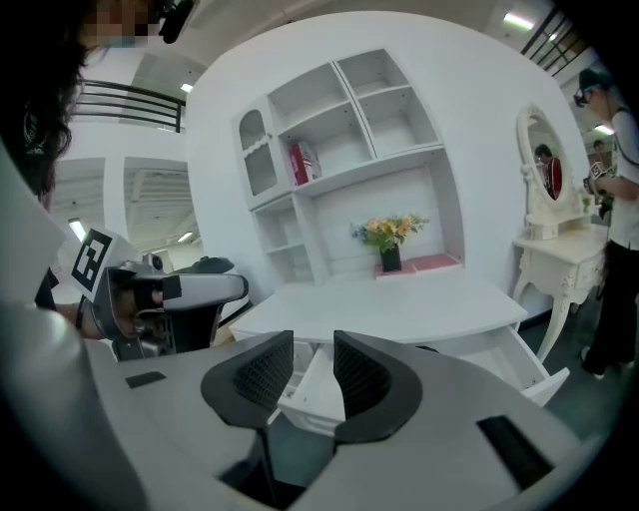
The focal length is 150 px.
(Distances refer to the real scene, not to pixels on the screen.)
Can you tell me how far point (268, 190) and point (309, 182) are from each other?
22.3 centimetres

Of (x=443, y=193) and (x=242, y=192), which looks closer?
(x=443, y=193)

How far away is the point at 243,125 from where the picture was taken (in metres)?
0.675

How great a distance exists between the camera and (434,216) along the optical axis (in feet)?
2.246

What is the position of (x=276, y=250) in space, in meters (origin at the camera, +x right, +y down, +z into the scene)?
(-0.239, -0.023, 0.808)

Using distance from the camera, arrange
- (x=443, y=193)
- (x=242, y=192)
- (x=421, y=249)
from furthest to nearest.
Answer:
(x=242, y=192)
(x=421, y=249)
(x=443, y=193)

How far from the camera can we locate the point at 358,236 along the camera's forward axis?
0.800 metres

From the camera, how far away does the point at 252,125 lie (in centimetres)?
65.8

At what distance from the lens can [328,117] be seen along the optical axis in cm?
58.2

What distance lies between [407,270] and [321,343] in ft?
1.645

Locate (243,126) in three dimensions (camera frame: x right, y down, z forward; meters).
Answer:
(-0.453, -0.762, 0.677)

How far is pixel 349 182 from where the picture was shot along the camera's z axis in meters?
0.755

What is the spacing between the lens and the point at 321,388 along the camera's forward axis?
34.2 cm

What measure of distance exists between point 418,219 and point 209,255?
1.827 meters

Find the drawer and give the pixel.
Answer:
(530, 359)

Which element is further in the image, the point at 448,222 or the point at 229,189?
the point at 229,189

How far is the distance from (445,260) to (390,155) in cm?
54.4

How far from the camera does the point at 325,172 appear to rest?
0.831 m
